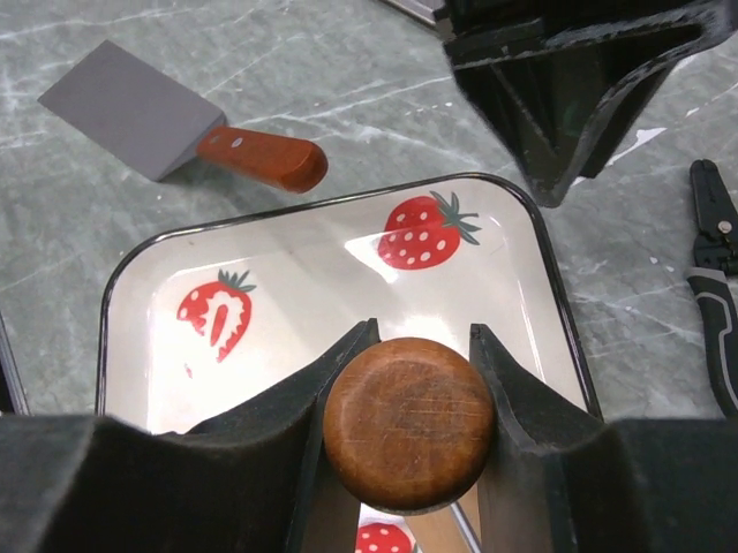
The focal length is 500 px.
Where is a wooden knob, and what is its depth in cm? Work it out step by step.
Pixel: (409, 403)
Opposite edges: (387, 510), (428, 340)
Span in pixels = √((428 - 387)² + (510 - 340)²) = 175 px
Actual span ≈ 3.0 cm
Distance = focal length · actual span / span in pixels = 500 · 3.0 / 175 = 8.6 cm
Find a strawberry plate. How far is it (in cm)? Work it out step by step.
Pixel: (236, 294)
Opposite edges: (101, 311), (564, 293)
Span in pixels = √((564 - 101)² + (311 - 293)²) = 463 px
Actual span ≈ 28.4 cm
Distance = focal length · actual span / span in pixels = 500 · 28.4 / 463 = 30.7 cm
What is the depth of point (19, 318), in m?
0.313
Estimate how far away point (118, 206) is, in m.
0.338
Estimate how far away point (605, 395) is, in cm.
27.6
